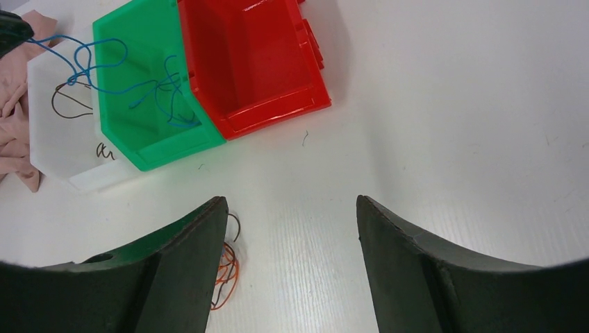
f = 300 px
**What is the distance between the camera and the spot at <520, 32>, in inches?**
10 in.

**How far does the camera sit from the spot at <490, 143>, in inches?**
10 in.

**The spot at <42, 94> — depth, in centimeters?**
39 cm.

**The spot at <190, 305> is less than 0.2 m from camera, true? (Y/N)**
Y.

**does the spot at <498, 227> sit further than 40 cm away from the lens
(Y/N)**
N.

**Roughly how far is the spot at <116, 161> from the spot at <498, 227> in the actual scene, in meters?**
0.40 m.

